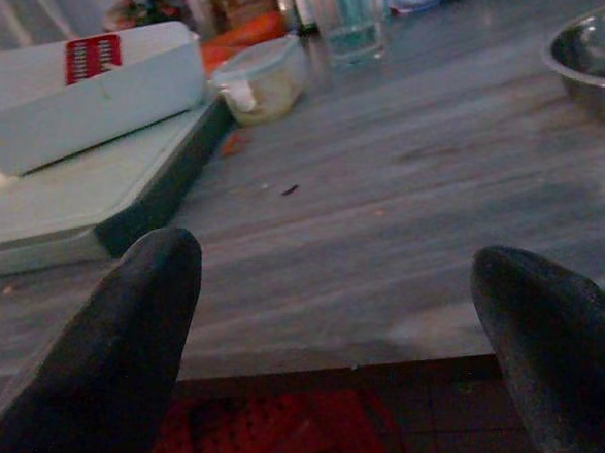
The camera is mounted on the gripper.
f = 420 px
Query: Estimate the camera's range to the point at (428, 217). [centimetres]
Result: Approx. 17.9 cm
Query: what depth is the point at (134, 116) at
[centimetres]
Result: Approx. 34.5 cm
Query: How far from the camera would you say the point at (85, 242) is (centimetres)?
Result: Approx. 23.3 cm
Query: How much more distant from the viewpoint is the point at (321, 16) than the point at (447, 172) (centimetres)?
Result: Approx. 20.1 cm
